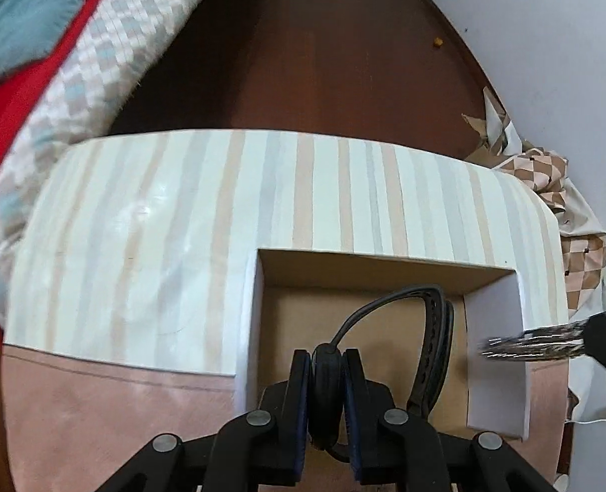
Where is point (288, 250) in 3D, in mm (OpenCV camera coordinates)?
(-8, 2, 167)

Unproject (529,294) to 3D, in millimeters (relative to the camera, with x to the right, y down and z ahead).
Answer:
(229, 44, 246)

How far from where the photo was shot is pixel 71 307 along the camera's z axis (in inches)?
8.15

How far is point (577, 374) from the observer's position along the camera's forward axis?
1.438 feet

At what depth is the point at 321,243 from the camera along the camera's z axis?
0.248 m

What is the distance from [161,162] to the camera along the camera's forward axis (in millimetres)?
267

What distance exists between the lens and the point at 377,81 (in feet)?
3.369

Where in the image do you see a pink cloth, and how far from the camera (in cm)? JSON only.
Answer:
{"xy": [112, 414], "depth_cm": 17.9}

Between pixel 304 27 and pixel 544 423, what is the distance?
154.3cm

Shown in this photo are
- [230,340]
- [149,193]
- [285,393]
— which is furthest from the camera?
[149,193]

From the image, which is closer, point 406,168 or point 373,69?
point 406,168

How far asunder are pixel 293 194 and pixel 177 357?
16.3 cm

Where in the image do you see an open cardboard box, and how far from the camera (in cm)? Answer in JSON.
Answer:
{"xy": [387, 264], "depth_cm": 17.7}

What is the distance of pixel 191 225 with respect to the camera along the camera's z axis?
244 mm

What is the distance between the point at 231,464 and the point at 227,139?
27.8 centimetres

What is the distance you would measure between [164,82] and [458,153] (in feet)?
3.561

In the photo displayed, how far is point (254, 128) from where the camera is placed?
875 mm

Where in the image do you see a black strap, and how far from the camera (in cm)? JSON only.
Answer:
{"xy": [437, 339], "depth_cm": 10.5}

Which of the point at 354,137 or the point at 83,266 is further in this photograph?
the point at 354,137

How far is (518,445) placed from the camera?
7.40 inches
